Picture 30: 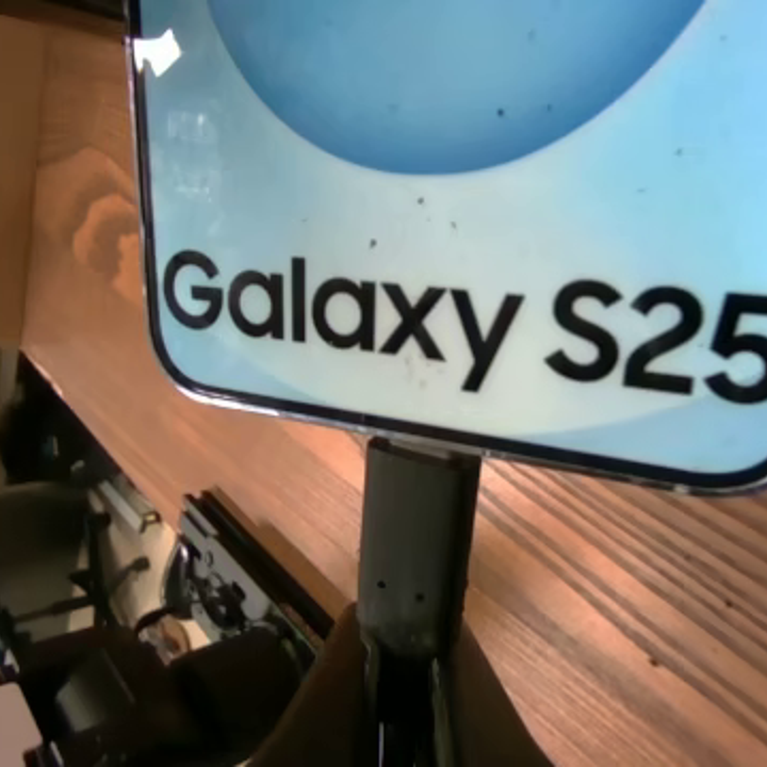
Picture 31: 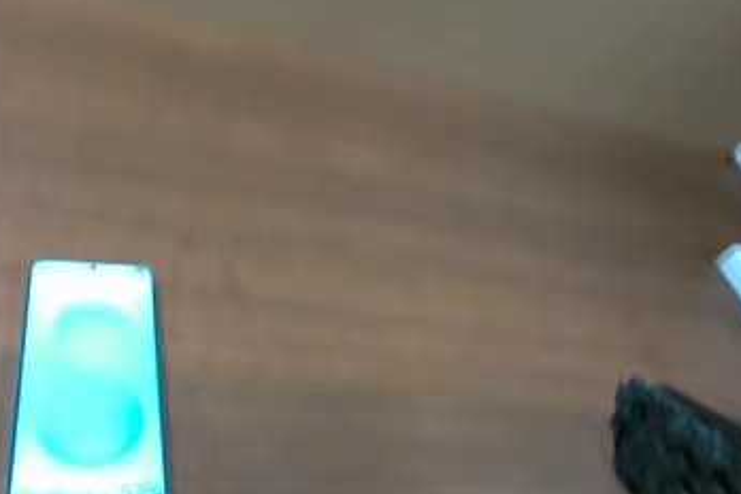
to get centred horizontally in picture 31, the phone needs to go right.
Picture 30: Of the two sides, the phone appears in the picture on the right.
